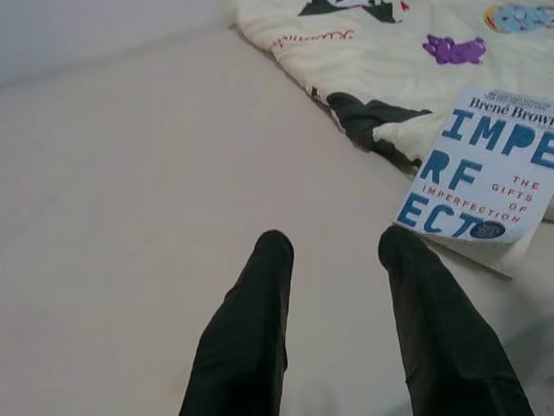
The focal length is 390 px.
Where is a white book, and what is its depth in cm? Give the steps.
Location: (492, 175)
Endpoints: (437, 138), (553, 194)
Apparent span = √((553 − 437)² + (194 − 138)²) = 129 px
Real span ≈ 14.4 cm
Depth = focal length × real span / apparent span = 390 × 14.4 / 129 = 43.5 cm
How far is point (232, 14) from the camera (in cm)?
90.1
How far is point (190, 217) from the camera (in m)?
0.524
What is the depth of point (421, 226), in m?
0.462
